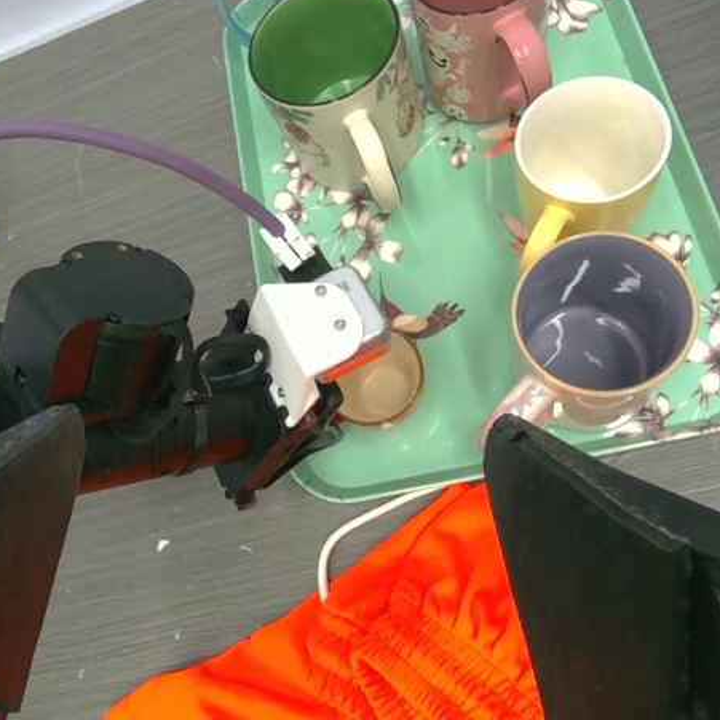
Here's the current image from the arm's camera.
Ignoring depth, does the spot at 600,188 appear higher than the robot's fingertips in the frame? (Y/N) Y.
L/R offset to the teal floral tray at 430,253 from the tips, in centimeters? Roughly 10.3 centimeters to the right for the teal floral tray at 430,253.
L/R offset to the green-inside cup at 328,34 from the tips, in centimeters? Roughly 2.9 centimeters to the right for the green-inside cup at 328,34.
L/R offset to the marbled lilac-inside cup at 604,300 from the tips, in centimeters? Roughly 19.2 centimeters to the right for the marbled lilac-inside cup at 604,300.
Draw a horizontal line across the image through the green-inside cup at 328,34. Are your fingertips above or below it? The fingertips appear below the green-inside cup at 328,34 in the image.
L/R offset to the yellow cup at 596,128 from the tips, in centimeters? Roughly 18.7 centimeters to the right for the yellow cup at 596,128.
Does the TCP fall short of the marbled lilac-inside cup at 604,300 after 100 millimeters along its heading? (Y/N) Y.
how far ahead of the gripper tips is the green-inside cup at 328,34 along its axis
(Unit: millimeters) The green-inside cup at 328,34: 401 millimeters.
